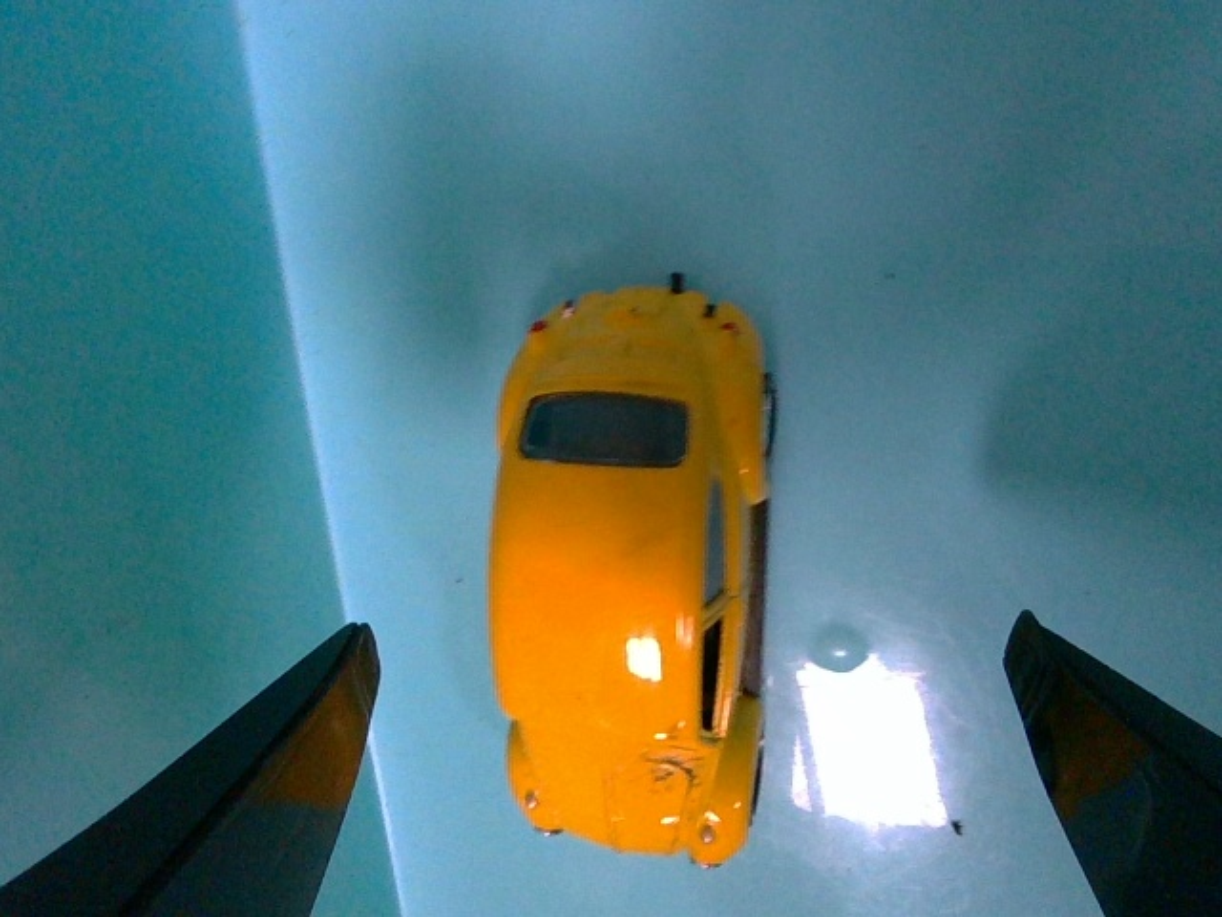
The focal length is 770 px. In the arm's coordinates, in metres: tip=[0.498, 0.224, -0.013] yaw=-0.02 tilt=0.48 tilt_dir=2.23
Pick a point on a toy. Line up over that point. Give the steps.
Toy: pixel (629, 562)
Going straight down, the gripper lands at: (677, 629)
Error right in the image ≈ -0.007 m
Error up in the image ≈ 0.009 m
Image right, in the arm's axes = (cos(yaw), sin(yaw)) = (cos(-0.02), sin(-0.02)) = (1.000, -0.020)
Image up, in the arm's axes = (-sin(yaw), cos(yaw)) = (0.020, 1.000)
Move = error right × image right + error up × image up = -0.007 × (1.000, -0.020) + 0.009 × (0.020, 1.000) = (-0.007, 0.009) m
Target = tip + move = (0.498, 0.224) + (-0.007, 0.009) = (0.491, 0.233) m
Length of the move = √((-0.007)² + 0.009²) = 0.011 m
Lined up before moving (within 0.02 m)? 0.011 < 0.02, so yes
